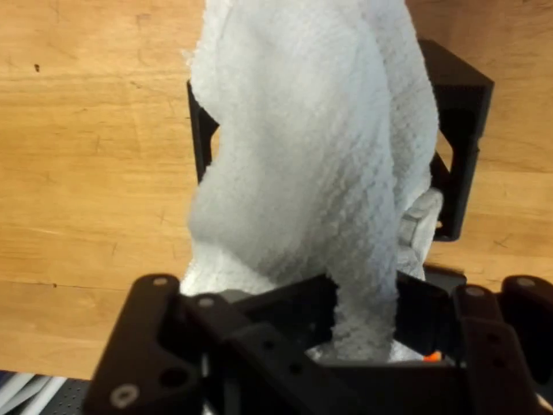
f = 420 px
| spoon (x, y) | Spoon not visible. |
| can see the towel | Yes. |
